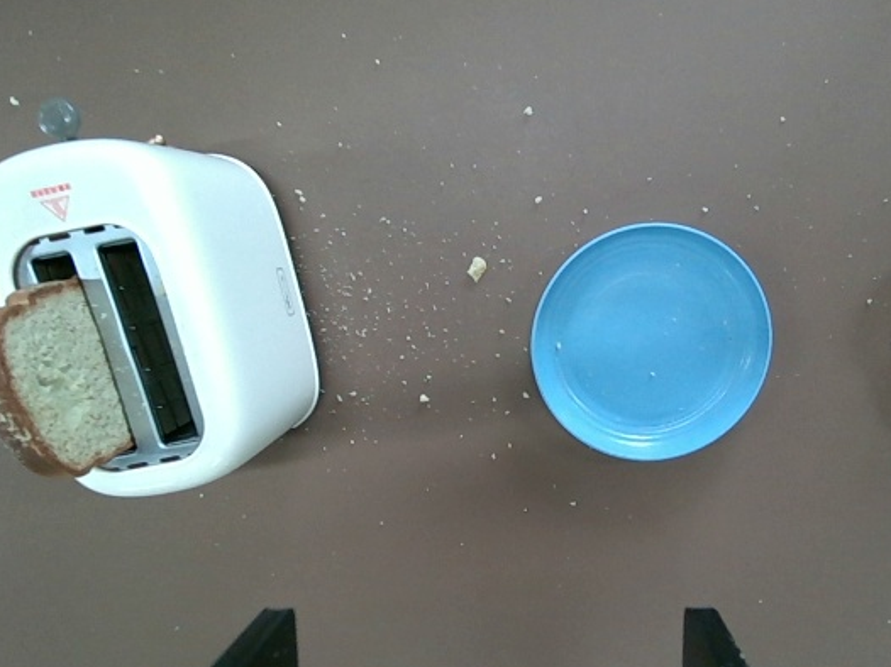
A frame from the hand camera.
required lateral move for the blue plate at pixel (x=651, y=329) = Right
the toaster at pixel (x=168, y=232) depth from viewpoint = 38.8 centimeters
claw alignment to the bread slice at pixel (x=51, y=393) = Left: 25.7 centimeters; up: 3.4 centimeters
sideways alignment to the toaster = Left: 20.8 centimeters
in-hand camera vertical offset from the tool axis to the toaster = Up: 12.7 centimeters
